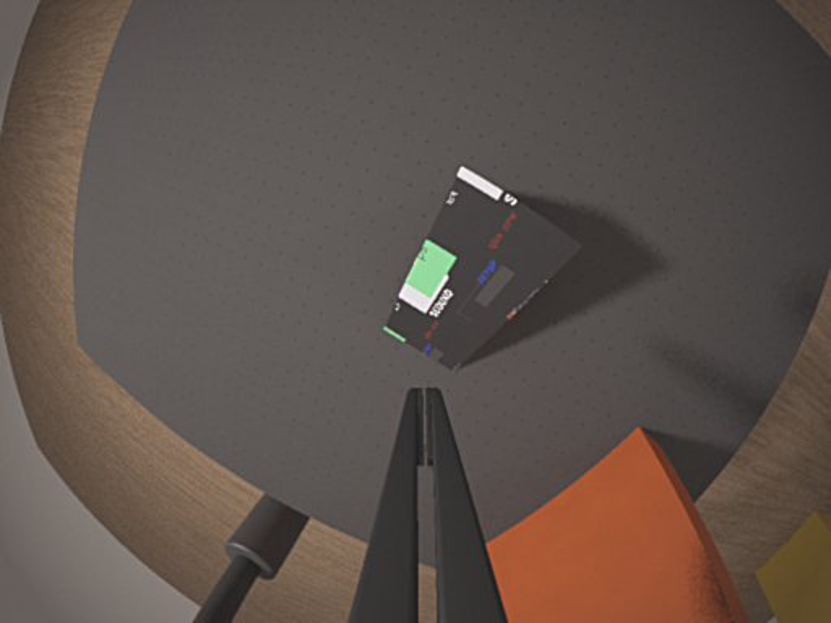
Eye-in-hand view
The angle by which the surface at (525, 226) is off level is 36 degrees.
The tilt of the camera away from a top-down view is 19 degrees.
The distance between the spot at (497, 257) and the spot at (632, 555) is 204 mm.
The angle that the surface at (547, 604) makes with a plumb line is 0 degrees.
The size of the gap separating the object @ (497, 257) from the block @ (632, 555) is 152 mm.
